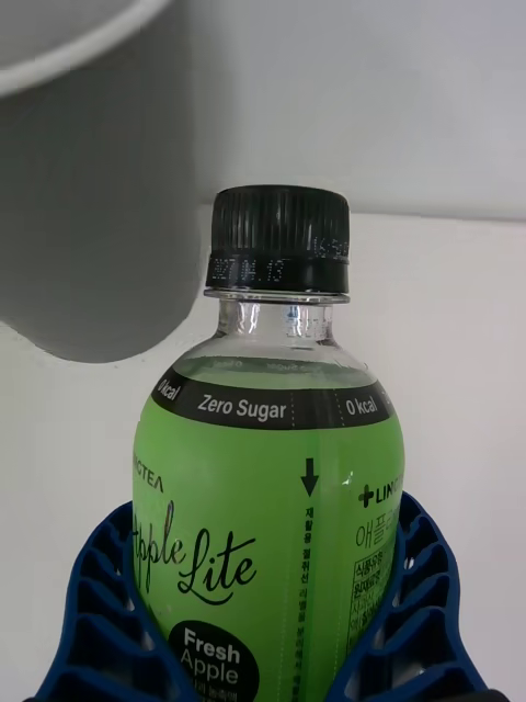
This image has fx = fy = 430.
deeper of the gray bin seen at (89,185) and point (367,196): Point (367,196)
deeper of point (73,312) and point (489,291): Point (489,291)
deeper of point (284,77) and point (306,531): Point (284,77)
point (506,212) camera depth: 39.9 centimetres
